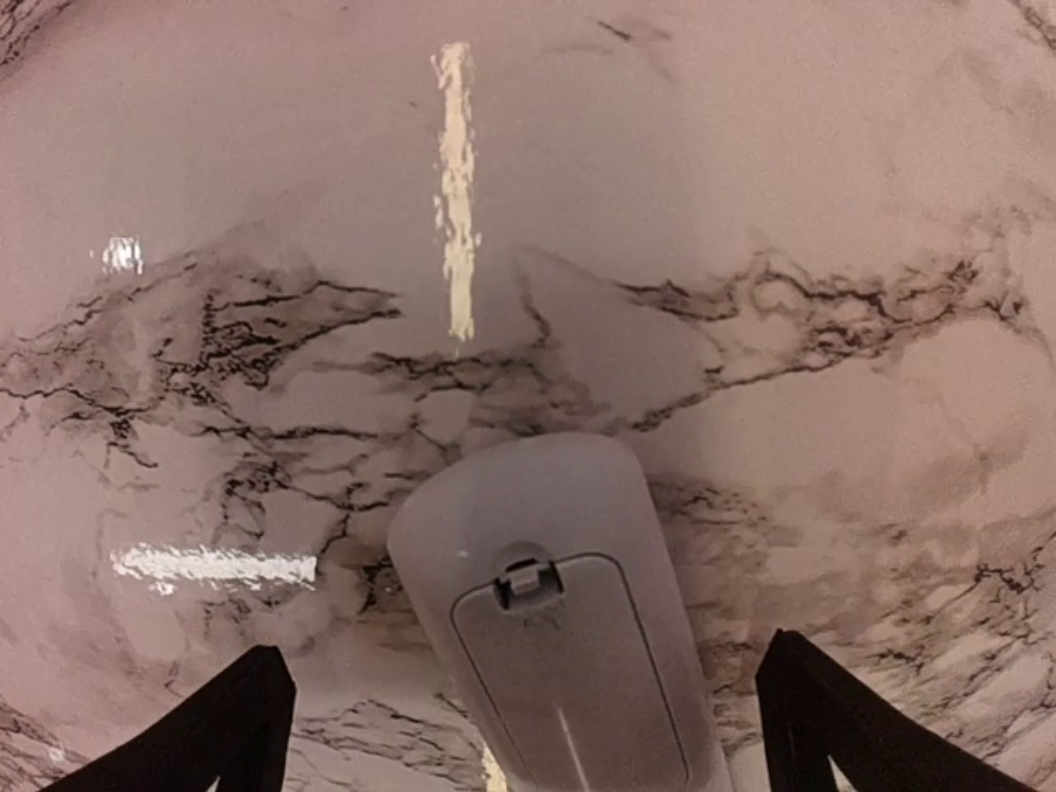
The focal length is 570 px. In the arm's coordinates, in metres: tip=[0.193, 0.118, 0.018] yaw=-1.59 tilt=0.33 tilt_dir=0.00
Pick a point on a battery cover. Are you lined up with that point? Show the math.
Battery cover: at (570, 683)
Spot straight below the gripper: (528, 676)
Gap right in the image ≈ 0.008 m
Gap up in the image ≈ 0.001 m
Image right, in the arm's axes = (cos(yaw), sin(yaw)) = (cos(-1.59), sin(-1.59)) = (-0.019, -1.000)
Image up, in the arm's axes = (-sin(yaw), cos(yaw)) = (1.000, -0.019)
Move = gap right × image right + gap up × image up = 0.008 × (-0.019, -1.000) + 0.001 × (1.000, -0.019) = (0.001, -0.008) m
Target = tip + move = (0.193, 0.118) + (0.001, -0.008) = (0.194, 0.110) m
Distance to move = √(0.001² + (-0.008)²) = 0.008 m
Lined up (within 0.02 m)? 0.008 < 0.02, so yes
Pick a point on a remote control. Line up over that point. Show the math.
Remote control: at (553, 495)
Spot straight below the gripper: (528, 676)
Gap right in the image ≈ 0.004 m
Gap up in the image ≈ 0.035 m
Image right, in the arm's axes = (cos(yaw), sin(yaw)) = (cos(-1.59), sin(-1.59)) = (-0.019, -1.000)
Image up, in the arm's axes = (-sin(yaw), cos(yaw)) = (1.000, -0.019)
Move = gap right × image right + gap up × image up = 0.004 × (-0.019, -1.000) + 0.035 × (1.000, -0.019) = (0.035, -0.005) m
Target = tip + move = (0.193, 0.118) + (0.035, -0.005) = (0.228, 0.113) m
Distance to move = √(0.035² + (-0.005)²) = 0.035 m
Lined up to begin with (within 0.02 m)? 0.035 ≥ 0.02, so no
